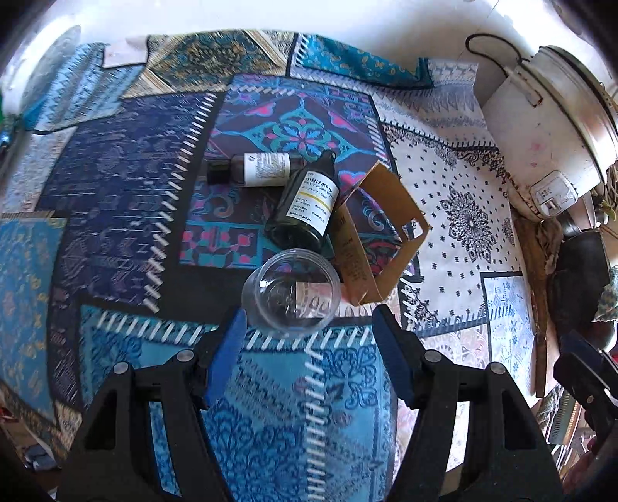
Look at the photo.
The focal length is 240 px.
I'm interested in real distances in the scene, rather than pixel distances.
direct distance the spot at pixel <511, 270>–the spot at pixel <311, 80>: 38.4 centimeters
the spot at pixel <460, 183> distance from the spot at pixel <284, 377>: 30.8 centimeters
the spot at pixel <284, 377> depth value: 14.1 centimeters
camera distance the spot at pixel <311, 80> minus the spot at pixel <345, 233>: 11.8 centimeters
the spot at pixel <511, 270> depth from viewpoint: 23.8 centimeters
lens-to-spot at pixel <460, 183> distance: 26.7 centimeters
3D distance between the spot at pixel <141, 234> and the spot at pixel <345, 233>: 15.3 centimeters
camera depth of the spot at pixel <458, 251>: 21.9 centimeters
